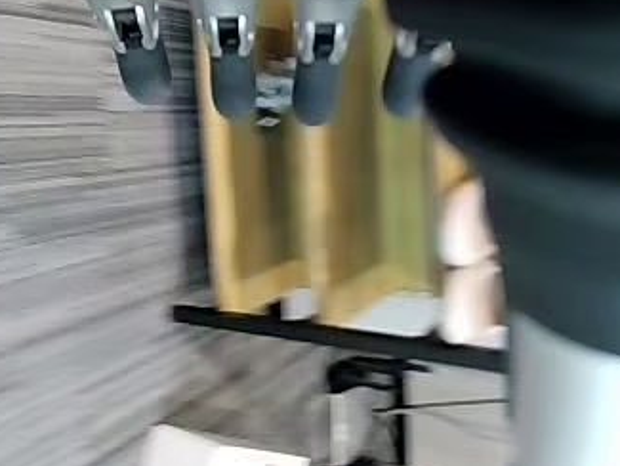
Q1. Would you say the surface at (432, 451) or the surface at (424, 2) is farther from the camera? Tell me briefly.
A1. The surface at (432, 451) is further away.

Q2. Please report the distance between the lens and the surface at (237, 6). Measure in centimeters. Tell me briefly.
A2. It's roughly 14.0 centimeters from the lens.

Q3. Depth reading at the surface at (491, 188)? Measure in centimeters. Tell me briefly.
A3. Estimated at 7.8 centimeters.

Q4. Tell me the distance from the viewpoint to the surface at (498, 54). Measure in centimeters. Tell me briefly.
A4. 6.1 centimeters, roughly.

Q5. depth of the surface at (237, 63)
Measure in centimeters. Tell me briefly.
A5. Roughly 15.7 centimeters from the viewpoint.

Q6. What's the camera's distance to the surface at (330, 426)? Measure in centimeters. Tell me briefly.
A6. The depth is 111.0 centimeters.

